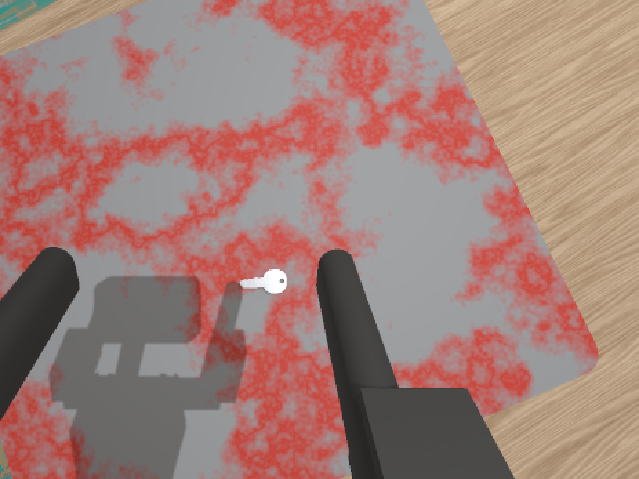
Query: Robot, how far are your fingertips from the key in cm? Digits only.
Result: 21.9
Query: Can you confirm the jaws are lined up with point (257, 6) to within 5 centimetres?
Result: no
Query: What vertical jog, in the end effector's frame, puts the fingertips in line with point (265, 431) in cm?
Result: down 22.8
Query: Please report the distance between the lens and point (257, 6). Report lengths in cm. Digits only.
Result: 39.0
Query: Tell me how far the end effector's fingertips are from point (10, 216). Report lengths in cm. Digits only.
Result: 30.4
Query: Side offset from my fingertips to point (265, 431) in cm?
Result: right 2.4
